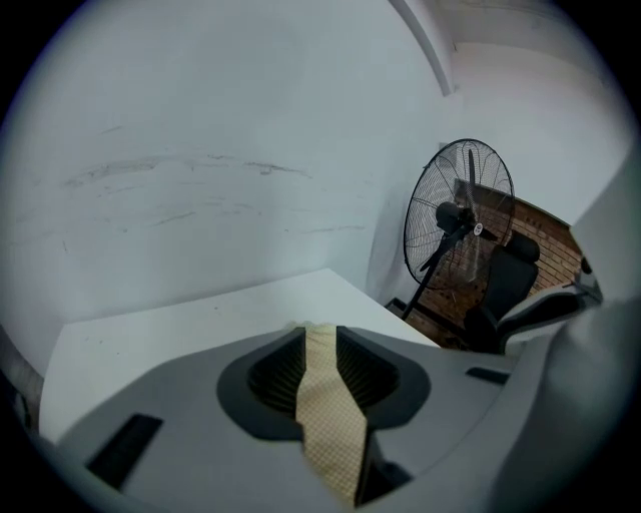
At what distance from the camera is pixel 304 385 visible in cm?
17.4

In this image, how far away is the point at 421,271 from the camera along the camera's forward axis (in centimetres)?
66.3

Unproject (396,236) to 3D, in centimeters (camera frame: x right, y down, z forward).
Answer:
(45.5, -12.5, 85.2)

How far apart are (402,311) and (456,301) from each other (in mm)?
581

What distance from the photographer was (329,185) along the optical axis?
0.399m

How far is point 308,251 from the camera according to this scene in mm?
458

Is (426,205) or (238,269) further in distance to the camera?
(426,205)

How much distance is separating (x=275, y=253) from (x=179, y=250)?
0.221 m

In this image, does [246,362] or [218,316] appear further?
[218,316]

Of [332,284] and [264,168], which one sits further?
[332,284]

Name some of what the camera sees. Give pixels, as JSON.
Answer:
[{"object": "black office chair", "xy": [505, 277]}, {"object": "pants", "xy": [327, 401]}]

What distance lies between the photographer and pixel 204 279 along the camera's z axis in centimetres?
29.0

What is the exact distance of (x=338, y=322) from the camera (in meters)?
0.315

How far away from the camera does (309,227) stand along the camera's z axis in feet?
1.388

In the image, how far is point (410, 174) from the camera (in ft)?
2.220

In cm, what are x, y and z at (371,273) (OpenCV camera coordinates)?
(28.2, 8.7, 81.9)

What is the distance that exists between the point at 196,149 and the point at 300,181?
0.756ft

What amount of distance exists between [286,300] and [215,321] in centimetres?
16.4
